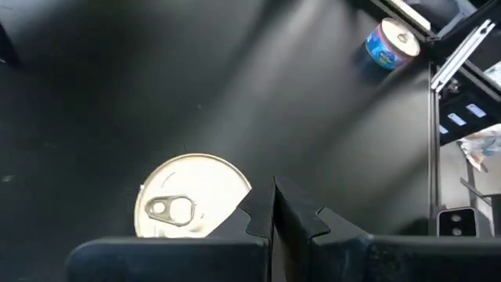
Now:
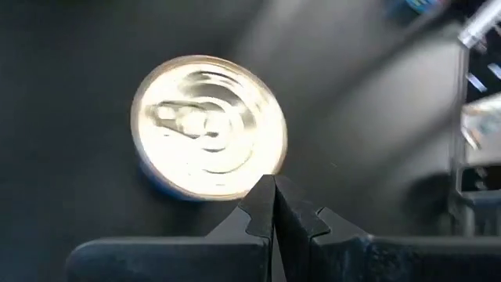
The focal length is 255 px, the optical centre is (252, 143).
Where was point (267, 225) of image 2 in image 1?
on the gripper
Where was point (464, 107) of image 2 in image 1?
[441, 149]
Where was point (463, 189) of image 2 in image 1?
[443, 233]
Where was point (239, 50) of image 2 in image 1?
[225, 130]
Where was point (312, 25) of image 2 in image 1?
[289, 97]
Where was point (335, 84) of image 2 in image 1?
[313, 147]
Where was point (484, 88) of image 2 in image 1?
[467, 123]
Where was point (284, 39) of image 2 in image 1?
[265, 114]
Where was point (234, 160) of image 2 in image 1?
hidden
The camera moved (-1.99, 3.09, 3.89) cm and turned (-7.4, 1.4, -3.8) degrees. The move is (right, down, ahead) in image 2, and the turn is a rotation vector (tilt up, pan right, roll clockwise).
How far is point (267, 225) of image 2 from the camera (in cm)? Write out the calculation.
Same point in image 1: it moves with the camera, so can't triangulate
Depth ~ 6.4 cm
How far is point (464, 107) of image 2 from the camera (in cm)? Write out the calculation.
Same point in image 1: (441, 149)
Lens distortion: small
With the camera's turn undone = (441, 149) rotated by (7.4, -1.4, 3.8) degrees = (432, 128)
Parallax in x = 432 - 464 = -32 px
Pixels from centre = 432 - 252 = 180 px
Depth = (focal length * move right - pixels from centre * move ahead) / parallax = (255 * (-1.99) - 180 * 3.89) / (-32) = (-507.45 - 700.2) / (-32) = -1207.65 / (-32) = 37.7 cm
